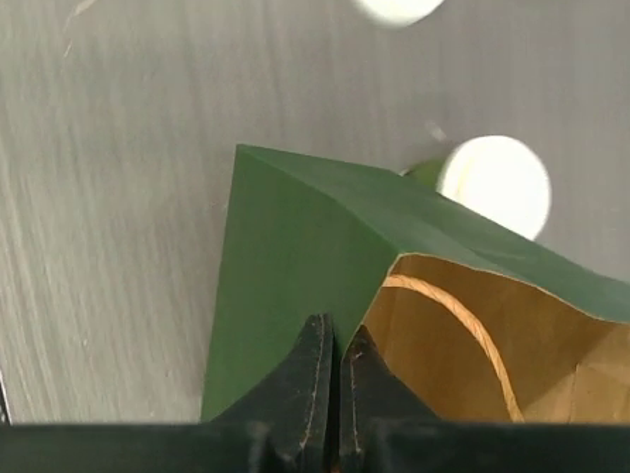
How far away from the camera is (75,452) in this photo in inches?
1.29

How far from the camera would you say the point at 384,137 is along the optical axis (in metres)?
0.486

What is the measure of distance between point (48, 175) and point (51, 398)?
0.160 metres

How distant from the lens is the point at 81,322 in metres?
0.409

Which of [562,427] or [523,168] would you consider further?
[523,168]

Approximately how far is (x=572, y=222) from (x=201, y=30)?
1.334ft

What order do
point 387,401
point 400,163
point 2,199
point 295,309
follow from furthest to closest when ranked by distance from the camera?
point 400,163, point 2,199, point 295,309, point 387,401

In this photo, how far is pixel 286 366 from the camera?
0.338 feet

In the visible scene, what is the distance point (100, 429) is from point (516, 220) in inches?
15.65

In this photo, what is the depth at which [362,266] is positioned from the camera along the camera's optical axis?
0.414 ft

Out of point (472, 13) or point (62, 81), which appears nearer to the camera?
point (62, 81)

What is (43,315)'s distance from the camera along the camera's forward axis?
1.314ft

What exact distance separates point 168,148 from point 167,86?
45 mm

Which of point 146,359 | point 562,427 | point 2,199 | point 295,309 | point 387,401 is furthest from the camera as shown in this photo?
point 146,359

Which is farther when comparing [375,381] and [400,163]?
[400,163]

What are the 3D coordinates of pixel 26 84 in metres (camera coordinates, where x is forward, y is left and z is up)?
(0.391, 0.196, 0.103)

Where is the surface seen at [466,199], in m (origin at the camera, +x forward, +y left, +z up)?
(0.383, -0.106, 0.025)

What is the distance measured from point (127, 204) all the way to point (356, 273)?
0.324 metres

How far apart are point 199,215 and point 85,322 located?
114mm

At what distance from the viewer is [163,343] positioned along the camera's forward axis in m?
0.430

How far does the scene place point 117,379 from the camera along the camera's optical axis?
1.376 feet

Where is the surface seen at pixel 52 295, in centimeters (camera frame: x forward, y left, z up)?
(40.2, 18.6, -4.3)

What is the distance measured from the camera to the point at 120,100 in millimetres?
412
